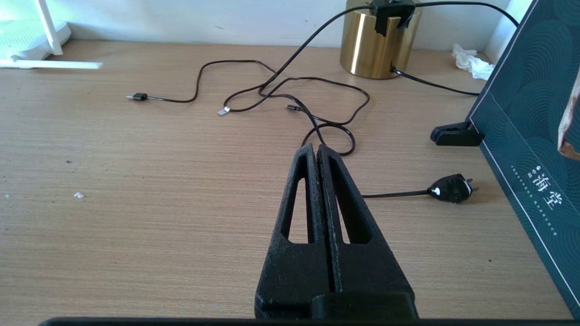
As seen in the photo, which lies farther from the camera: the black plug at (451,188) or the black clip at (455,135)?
black clip
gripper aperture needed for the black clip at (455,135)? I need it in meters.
0.032
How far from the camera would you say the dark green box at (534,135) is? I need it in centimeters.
31.9
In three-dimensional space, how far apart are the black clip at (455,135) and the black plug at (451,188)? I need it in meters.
0.102
